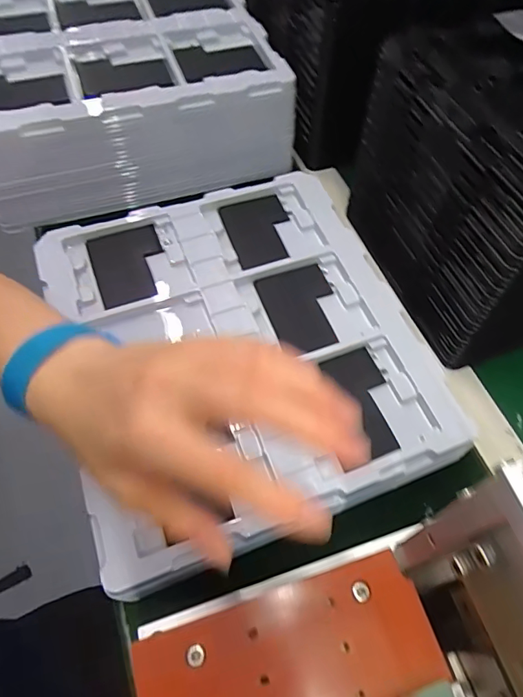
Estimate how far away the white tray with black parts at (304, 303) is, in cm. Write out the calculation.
Opposite edges: (100, 583), (471, 424)
Actual size ≈ 34.6 cm
Size in the image = √((471 - 100)² + (583 - 424)²) = 404 px
Focal length ≈ 490 px
Distance = focal length · actual size / size in the image = 490 · 34.6 / 404 = 42.0 cm
